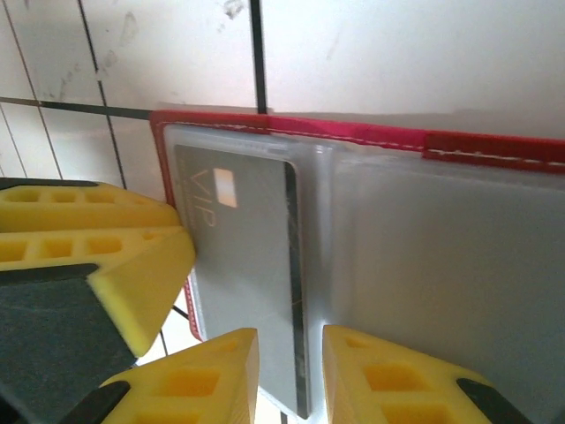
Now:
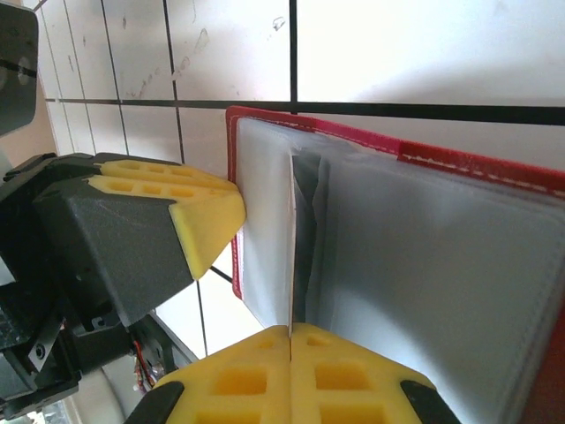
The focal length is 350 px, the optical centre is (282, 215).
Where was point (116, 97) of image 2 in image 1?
[33, 97]
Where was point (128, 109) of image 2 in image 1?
[50, 111]
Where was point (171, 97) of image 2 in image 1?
[99, 102]
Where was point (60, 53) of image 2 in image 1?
out of view
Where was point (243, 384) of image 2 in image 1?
on the gripper
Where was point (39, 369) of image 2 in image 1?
out of view
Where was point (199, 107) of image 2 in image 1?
[135, 116]
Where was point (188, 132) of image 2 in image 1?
[125, 146]
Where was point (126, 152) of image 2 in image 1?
[55, 164]
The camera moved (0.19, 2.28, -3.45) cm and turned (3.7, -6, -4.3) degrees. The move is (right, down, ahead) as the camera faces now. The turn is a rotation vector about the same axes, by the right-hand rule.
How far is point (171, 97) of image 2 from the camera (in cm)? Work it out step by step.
Same point in image 1: (99, 102)
Lens distortion: small
Without the rotation = (99, 102) rotated by (-3.7, 6, 4.3) degrees = (154, 120)
Disparity in y = 120 - 97 = 23 px
Pixels from centre = 120 - 215 = -95 px
Depth = (focal length × move down - pixels from centre × move ahead) / disparity = (350 × 2.28 - (-95) × (-3.45)) / 23 = (798 - 327.75) / 23 = 470.25 / 23 = 20.4 cm
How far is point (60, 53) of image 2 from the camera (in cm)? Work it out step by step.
Same point in image 1: out of view, so can't triangulate
Estimated depth ≈ 37.1 cm
